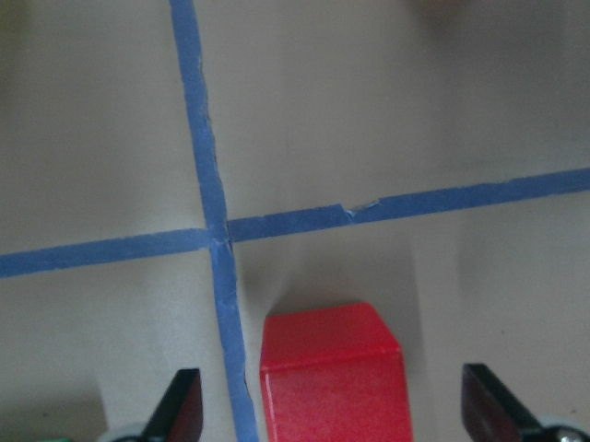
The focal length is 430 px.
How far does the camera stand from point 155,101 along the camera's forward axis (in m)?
0.177

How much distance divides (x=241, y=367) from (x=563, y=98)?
0.604 ft

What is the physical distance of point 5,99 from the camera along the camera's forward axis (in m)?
0.175

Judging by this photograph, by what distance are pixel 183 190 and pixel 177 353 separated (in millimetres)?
73

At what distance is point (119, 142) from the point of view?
17.9 cm

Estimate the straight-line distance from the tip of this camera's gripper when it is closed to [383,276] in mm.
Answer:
52

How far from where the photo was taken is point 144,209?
18.2 centimetres

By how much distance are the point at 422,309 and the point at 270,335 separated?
0.233 feet

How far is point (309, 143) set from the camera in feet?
0.598

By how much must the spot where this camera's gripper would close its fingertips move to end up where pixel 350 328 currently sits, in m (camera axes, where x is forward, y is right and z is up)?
(0.006, 0.009, 0.016)

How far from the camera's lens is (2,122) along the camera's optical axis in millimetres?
176

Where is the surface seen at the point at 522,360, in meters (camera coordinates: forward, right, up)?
(0.198, 0.104, -0.065)

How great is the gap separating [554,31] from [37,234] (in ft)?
0.775

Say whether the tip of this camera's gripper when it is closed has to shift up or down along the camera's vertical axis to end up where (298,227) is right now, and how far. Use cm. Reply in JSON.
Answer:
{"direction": "up", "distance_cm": 5.5}

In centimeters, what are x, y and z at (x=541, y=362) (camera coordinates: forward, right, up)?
(19.8, 11.4, -6.6)

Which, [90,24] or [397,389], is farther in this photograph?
[90,24]

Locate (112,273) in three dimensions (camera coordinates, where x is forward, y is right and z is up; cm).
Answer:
(18.5, -8.0, -2.2)

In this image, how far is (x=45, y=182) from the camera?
0.179m

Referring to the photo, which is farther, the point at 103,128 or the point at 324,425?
the point at 103,128

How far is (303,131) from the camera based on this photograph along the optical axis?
0.596 feet

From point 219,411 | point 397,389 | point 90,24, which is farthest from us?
point 219,411

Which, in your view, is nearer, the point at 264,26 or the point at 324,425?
the point at 324,425

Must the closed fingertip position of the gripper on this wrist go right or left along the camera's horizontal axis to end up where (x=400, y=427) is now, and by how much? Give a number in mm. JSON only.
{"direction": "right", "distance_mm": 24}

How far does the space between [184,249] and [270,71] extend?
0.084 metres

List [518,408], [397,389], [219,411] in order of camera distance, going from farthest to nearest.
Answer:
[219,411] → [397,389] → [518,408]

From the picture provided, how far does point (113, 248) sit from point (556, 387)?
212mm

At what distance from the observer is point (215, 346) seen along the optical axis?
0.191 metres
